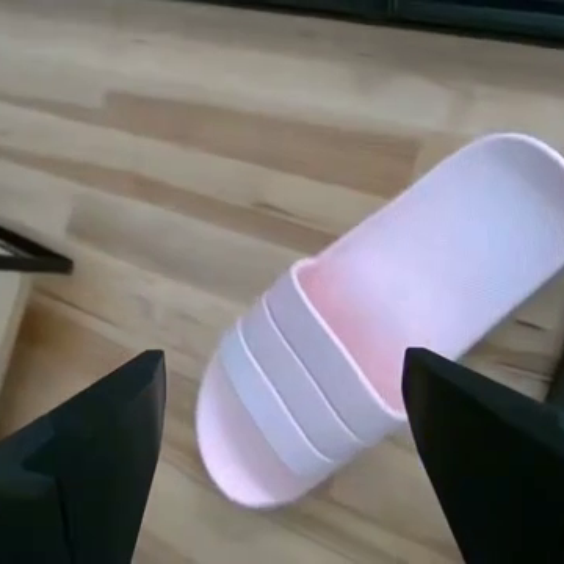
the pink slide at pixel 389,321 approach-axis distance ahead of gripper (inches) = 6
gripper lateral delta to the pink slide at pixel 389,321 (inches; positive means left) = -3
